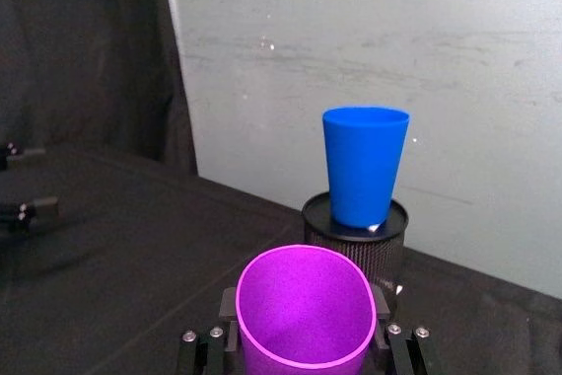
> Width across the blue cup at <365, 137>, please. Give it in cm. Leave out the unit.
5.0
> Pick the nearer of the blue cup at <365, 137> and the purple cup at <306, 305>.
purple cup
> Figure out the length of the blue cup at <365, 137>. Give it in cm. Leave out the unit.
9.6
